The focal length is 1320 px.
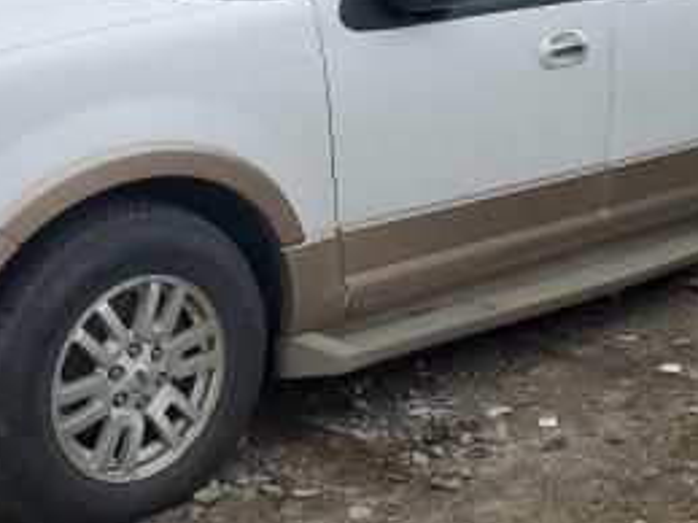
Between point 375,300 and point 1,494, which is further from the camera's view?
point 375,300

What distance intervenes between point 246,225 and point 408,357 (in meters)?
1.19

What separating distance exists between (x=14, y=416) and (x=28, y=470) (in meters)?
0.15

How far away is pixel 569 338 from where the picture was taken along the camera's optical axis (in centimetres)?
472

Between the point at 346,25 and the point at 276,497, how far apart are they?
127 cm

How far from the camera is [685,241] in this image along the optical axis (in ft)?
16.0

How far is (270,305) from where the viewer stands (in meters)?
3.62

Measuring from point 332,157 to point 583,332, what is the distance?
1.61m

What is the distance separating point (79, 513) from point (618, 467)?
1.51m

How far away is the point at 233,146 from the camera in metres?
3.29

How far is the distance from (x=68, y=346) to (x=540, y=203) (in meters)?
1.68

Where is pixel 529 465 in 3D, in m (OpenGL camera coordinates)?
(0.50, -0.56, -3.79)

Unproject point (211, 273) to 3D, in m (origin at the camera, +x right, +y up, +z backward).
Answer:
(-0.35, -0.03, -3.33)

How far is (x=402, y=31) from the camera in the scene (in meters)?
3.62

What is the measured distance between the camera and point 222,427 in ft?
11.4

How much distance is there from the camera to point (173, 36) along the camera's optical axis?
3178 mm

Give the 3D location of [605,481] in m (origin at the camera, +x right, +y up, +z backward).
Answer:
(0.69, -0.59, -3.72)

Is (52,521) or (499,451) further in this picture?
(499,451)

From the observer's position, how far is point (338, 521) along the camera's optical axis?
345 cm

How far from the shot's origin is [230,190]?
335 cm
